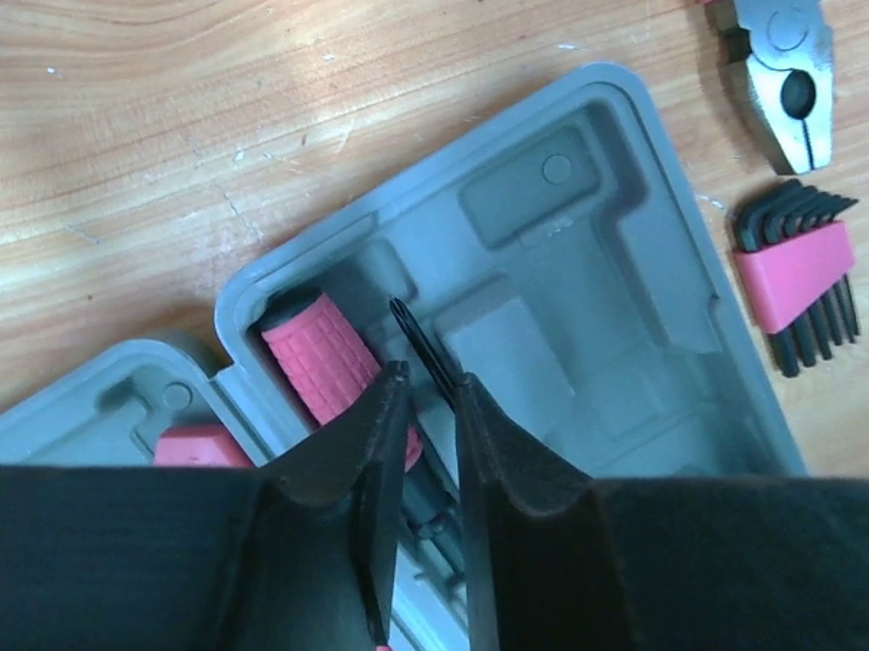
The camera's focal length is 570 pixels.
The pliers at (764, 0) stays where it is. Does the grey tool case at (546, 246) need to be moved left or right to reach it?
right

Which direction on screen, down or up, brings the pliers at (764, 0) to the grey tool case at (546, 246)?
down

